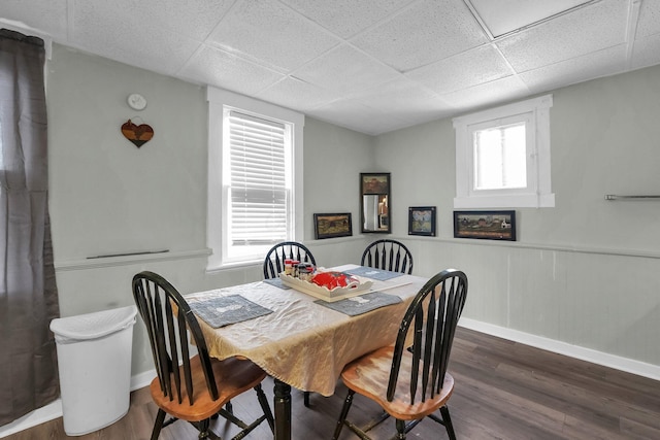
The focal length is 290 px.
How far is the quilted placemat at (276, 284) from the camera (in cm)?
209.6
